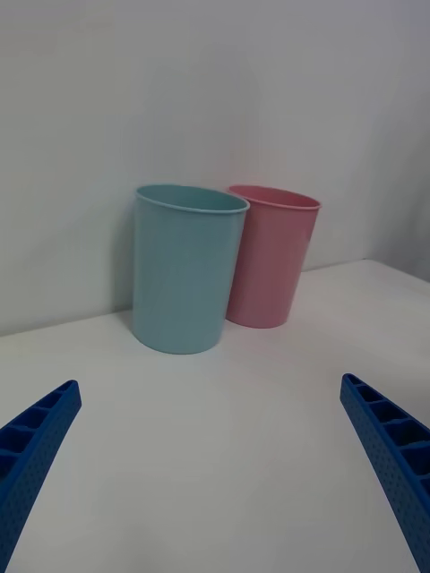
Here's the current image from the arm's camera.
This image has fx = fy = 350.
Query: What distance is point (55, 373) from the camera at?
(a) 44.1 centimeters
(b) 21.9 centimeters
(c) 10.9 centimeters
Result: (a)
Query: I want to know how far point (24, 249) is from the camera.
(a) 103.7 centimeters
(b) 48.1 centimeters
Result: (b)
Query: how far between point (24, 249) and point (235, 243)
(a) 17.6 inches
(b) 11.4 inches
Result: (b)
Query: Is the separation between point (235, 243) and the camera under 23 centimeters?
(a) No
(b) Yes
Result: (a)
